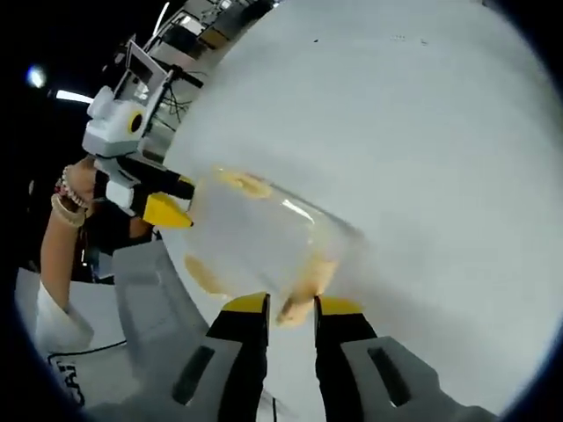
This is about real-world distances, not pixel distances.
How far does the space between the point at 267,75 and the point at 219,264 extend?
0.377 meters

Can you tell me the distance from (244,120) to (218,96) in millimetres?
216

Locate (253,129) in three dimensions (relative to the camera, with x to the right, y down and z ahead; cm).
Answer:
(-5.7, -14.2, 28.7)

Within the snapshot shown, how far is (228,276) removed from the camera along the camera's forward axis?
0.857 feet

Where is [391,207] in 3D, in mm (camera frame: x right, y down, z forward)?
(98, -7, 157)

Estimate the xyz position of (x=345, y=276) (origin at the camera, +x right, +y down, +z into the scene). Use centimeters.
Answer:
(5.7, 6.2, 17.1)

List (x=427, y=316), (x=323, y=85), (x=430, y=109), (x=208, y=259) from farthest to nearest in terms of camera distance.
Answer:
(x=208, y=259) → (x=323, y=85) → (x=430, y=109) → (x=427, y=316)

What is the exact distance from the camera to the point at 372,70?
18.3 centimetres

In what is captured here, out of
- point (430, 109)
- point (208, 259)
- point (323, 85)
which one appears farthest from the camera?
point (208, 259)

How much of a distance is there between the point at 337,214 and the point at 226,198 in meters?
0.185

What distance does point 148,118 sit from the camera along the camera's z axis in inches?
17.97

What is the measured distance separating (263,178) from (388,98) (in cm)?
19.9

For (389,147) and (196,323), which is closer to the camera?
(389,147)

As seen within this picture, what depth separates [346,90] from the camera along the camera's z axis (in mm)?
202

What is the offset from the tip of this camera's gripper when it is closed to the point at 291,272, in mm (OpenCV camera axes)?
(-7, 11, 76)

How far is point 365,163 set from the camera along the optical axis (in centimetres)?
17.8

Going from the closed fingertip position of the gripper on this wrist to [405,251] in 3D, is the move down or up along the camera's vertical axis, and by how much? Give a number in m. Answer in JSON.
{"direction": "up", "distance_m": 0.021}

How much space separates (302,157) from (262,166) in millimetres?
64

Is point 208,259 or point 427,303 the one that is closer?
point 427,303

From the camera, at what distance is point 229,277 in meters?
0.260

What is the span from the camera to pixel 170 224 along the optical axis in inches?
5.82

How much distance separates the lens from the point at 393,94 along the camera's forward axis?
0.165 m

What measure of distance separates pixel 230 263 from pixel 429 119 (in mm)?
324

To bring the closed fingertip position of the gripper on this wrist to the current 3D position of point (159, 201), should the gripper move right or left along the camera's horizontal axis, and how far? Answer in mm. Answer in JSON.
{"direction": "left", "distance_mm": 128}

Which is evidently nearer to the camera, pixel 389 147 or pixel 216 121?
pixel 389 147

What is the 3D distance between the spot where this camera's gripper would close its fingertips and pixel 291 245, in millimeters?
85

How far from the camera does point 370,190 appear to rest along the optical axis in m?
0.171
